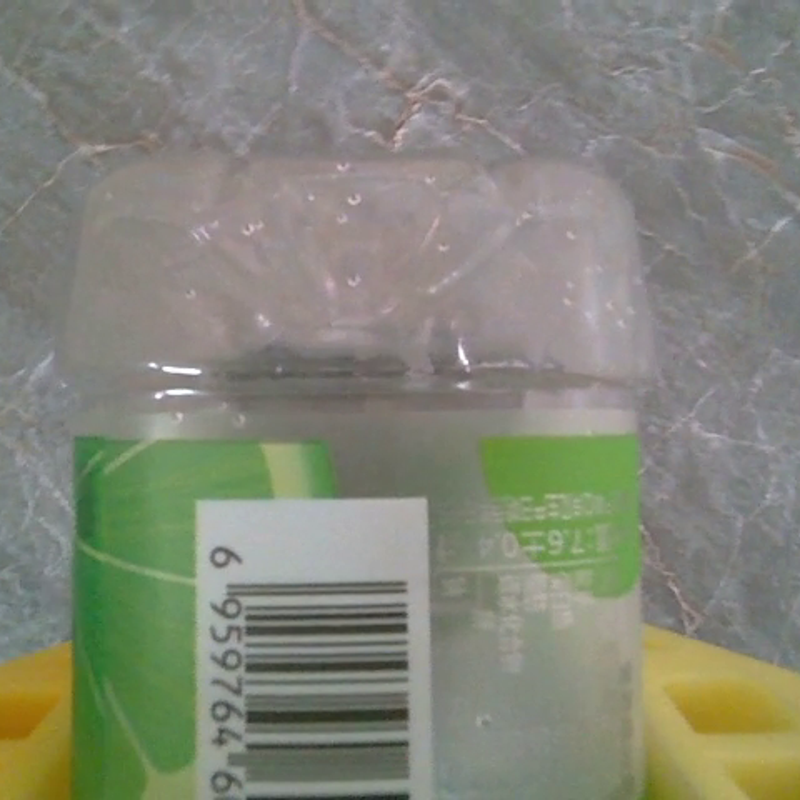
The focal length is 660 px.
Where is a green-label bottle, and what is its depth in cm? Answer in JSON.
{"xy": [355, 550], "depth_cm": 5.5}
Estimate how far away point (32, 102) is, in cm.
10.6
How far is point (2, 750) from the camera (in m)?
0.06
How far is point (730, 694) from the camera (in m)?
0.07
